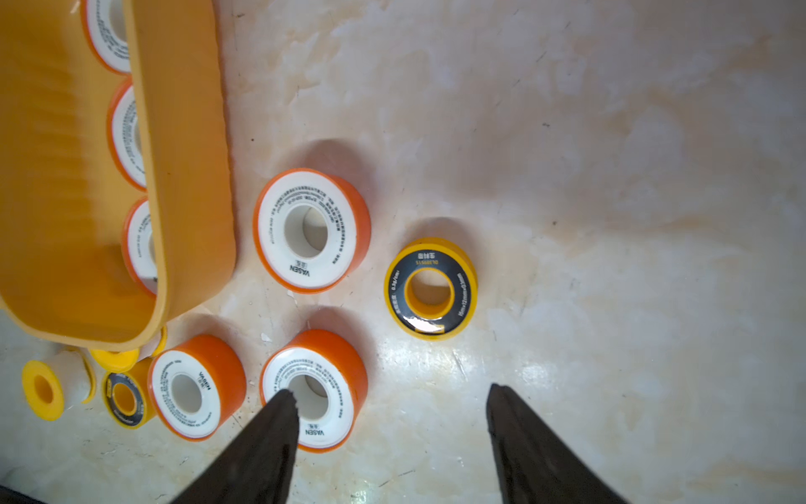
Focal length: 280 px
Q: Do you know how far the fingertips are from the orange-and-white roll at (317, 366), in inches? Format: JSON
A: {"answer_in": 4.2}
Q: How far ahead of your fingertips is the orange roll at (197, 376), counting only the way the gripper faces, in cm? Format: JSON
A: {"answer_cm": 8.6}
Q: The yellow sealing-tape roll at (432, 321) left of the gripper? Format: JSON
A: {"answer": false}
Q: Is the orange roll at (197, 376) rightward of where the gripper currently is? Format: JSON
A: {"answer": false}
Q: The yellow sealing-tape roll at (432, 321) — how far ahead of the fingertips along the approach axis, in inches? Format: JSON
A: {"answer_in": 2.7}
